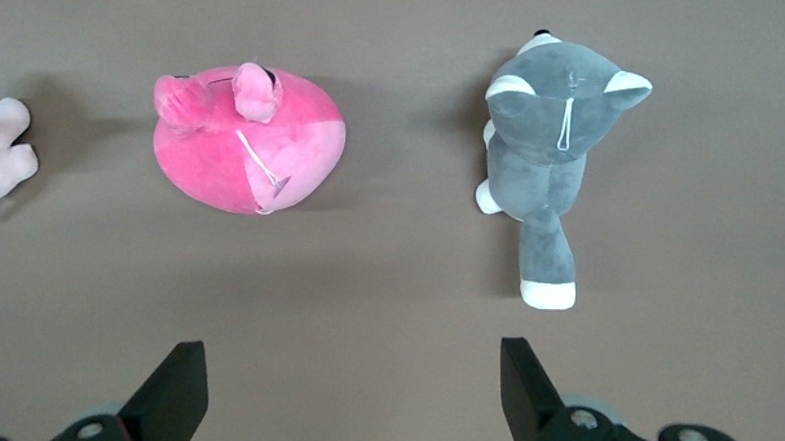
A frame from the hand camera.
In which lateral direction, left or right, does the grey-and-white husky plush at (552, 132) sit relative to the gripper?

Right

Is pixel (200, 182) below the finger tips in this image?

No

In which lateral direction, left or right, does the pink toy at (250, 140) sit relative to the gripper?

Left

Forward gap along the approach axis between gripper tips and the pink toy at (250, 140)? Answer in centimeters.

About 27.6 cm

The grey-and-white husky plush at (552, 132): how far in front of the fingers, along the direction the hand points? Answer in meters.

About 0.279 m

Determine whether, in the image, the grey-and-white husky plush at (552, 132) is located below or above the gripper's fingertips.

Above

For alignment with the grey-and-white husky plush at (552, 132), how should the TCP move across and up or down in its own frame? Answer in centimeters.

Right by 15.8 cm / up by 5.7 cm

